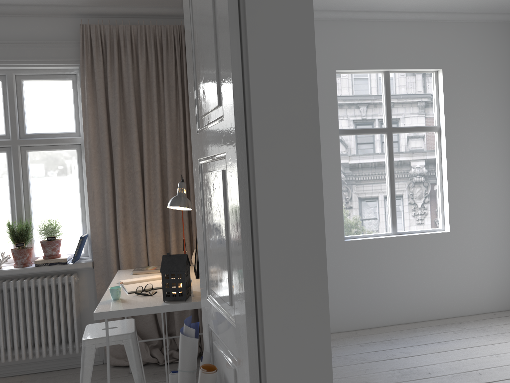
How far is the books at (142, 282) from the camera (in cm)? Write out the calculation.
Opposite edges: (116, 285), (161, 277)
Real span ≈ 28.1 cm
Apparent span = √((161 − 116)² + (285 − 277)²) = 46 px
Focal length ≈ 440 px
Depth = focal length × real span / apparent span = 440 × 28.1 / 46 = 268.8 cm
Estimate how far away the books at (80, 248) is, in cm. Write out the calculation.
Opposite edges: (85, 234), (74, 263)
Real span ≈ 24.3 cm
Apparent span = √((85 − 74)² + (263 − 234)²) = 31 px
Depth = focal length × real span / apparent span = 440 × 24.3 / 31 = 344.9 cm
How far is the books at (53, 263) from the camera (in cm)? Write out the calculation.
Opposite edges: (34, 263), (71, 260)
Real span ≈ 28.8 cm
Apparent span = √((71 − 34)² + (263 − 260)²) = 37 px
Depth = focal length × real span / apparent span = 440 × 28.8 / 37 = 342.5 cm
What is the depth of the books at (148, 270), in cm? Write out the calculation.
Opposite edges: (132, 271), (160, 269)
Real span ≈ 19.8 cm
Apparent span = √((160 − 132)² + (271 − 269)²) = 28 px
Depth = focal length × real span / apparent span = 440 × 19.8 / 28 = 311.1 cm
